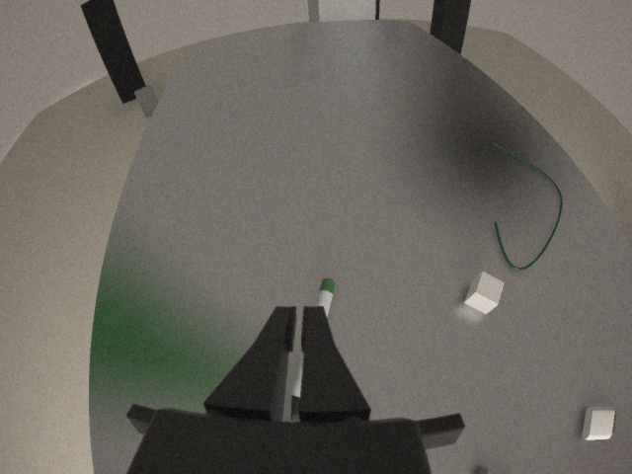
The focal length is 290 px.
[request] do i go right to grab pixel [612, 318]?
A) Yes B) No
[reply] A) Yes
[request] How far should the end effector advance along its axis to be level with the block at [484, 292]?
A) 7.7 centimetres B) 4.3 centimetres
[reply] A) 7.7 centimetres
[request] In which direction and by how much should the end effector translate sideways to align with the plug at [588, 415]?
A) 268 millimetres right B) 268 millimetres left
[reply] A) 268 millimetres right
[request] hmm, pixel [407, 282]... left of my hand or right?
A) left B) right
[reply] B) right
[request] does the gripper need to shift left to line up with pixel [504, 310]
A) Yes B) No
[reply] B) No
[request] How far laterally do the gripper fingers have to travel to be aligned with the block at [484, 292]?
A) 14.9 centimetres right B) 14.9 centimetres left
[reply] A) 14.9 centimetres right
